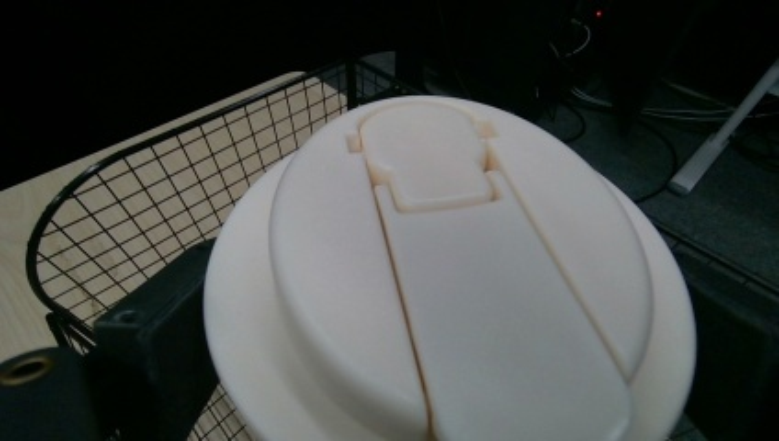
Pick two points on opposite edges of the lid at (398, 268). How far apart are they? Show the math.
True size ≈ 8.4 cm
Opposite edges: (208, 268), (677, 268)
Size in pixels = 677 - 208 = 469 px
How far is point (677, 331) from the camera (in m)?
0.06
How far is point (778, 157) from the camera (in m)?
1.51
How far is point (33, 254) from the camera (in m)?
0.18
